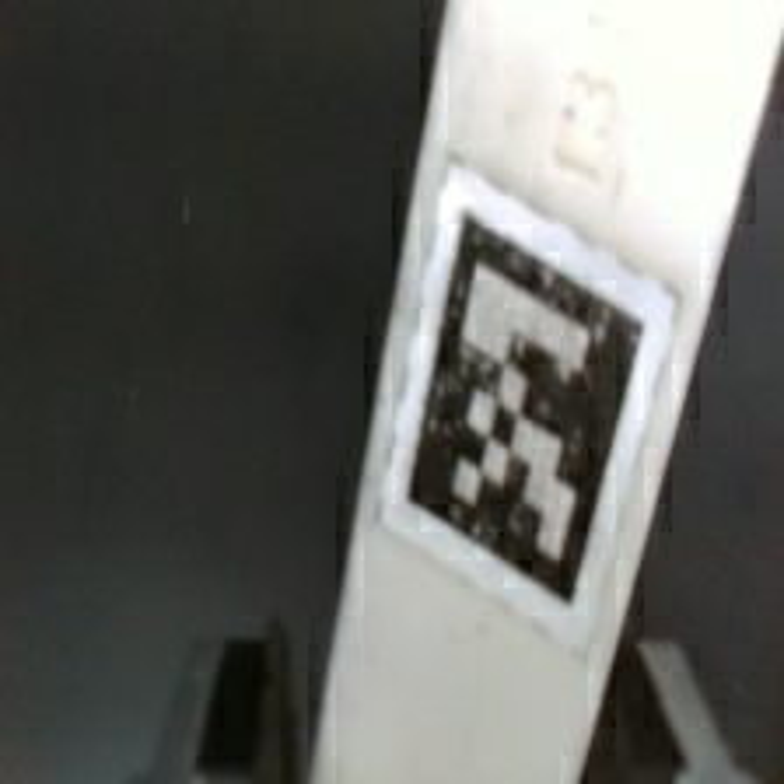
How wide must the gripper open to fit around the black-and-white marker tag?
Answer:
Somewhere near 1.0 in.
